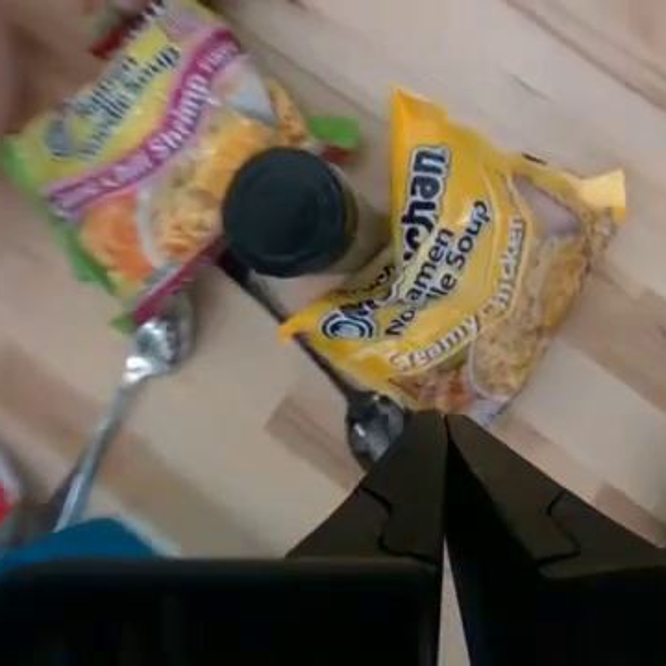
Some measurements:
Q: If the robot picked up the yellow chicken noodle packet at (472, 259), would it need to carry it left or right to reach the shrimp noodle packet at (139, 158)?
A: left
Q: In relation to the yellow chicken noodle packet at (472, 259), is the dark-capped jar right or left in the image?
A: left
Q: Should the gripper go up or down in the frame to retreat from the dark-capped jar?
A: down
